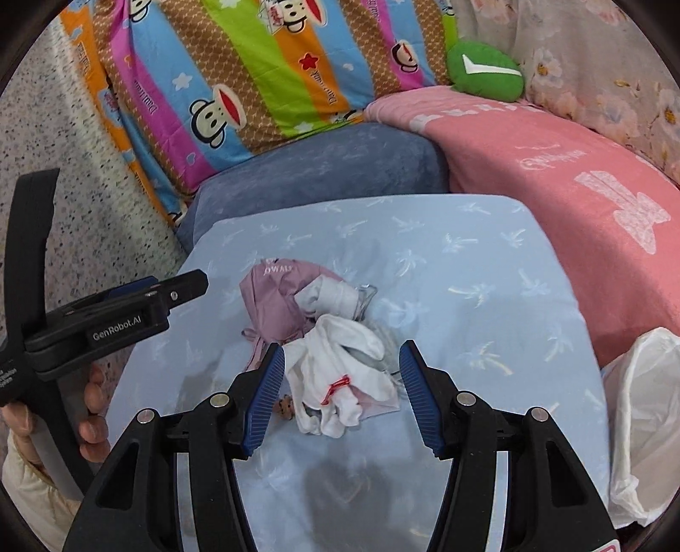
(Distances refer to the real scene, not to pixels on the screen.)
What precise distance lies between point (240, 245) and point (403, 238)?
295 millimetres

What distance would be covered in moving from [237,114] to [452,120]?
2.196 feet

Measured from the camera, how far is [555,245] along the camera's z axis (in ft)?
1.158

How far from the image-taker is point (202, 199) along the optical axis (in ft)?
2.311

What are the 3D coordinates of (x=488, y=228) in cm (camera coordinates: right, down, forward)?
(22.0, -8.6, 34.5)

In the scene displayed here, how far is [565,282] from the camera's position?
0.253m

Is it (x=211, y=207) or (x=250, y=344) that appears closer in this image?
(x=250, y=344)

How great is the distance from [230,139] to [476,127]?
76.0cm

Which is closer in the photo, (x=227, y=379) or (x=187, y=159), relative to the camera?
(x=227, y=379)

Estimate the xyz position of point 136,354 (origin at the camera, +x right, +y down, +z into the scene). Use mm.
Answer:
(-358, 120, 343)

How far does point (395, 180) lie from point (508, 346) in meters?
0.551

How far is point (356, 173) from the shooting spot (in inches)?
24.63

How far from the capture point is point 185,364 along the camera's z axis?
1.004ft

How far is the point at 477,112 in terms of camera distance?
610mm

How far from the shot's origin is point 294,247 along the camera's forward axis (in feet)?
1.353

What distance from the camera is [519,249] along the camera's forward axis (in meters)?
0.306

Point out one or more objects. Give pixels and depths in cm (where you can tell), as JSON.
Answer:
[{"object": "white rag", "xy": [340, 374], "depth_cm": 21.4}, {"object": "pink towel", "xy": [553, 178], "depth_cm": 32.9}, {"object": "white bag", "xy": [642, 425]}, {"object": "blue sheet", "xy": [489, 276], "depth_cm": 29.1}]

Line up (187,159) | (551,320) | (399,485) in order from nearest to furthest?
(399,485) → (551,320) → (187,159)
